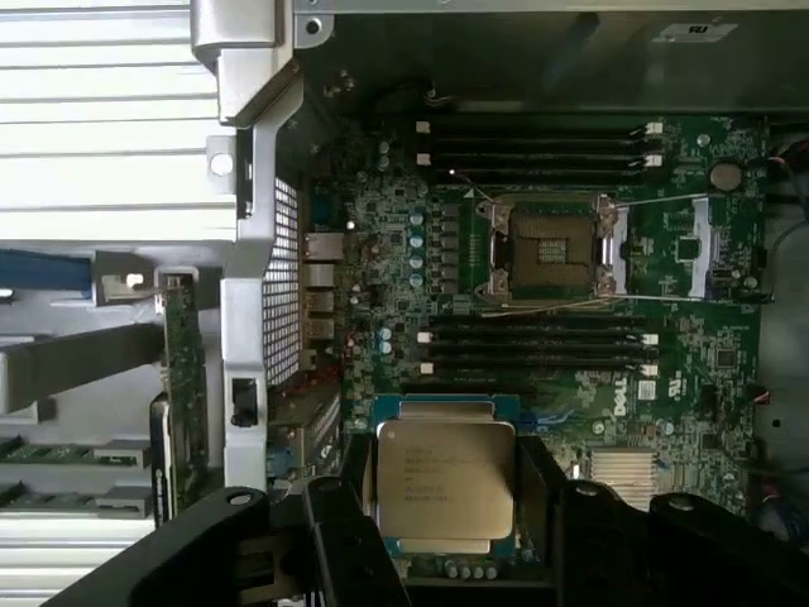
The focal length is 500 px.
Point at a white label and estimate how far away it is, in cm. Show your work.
Location: (678, 32)
Opposite edges: (659, 32), (728, 32)
Span in the image = 728 − 659 = 69 px
Real span ≈ 2.9 cm
Distance from the camera = focal length × real span / span in the image = 500 × 2.9 / 69 = 21.0 cm
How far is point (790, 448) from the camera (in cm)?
34.3
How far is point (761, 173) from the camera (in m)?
0.333
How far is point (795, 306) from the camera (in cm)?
34.2
